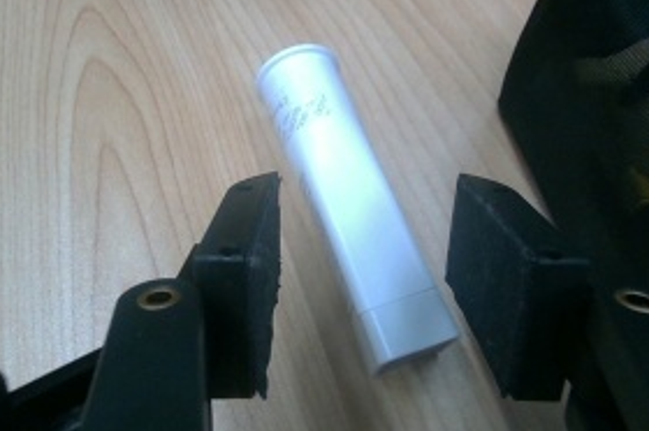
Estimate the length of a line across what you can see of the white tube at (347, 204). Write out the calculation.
Physical size: about 1.8 cm
Opposite edges: (319, 216), (388, 189)
Size in pixels = sqrt((388 - 319)^2 + (216 - 189)^2) = 74 px
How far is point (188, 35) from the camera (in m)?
0.183
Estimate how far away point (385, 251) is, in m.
0.118
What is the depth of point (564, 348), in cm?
7.2
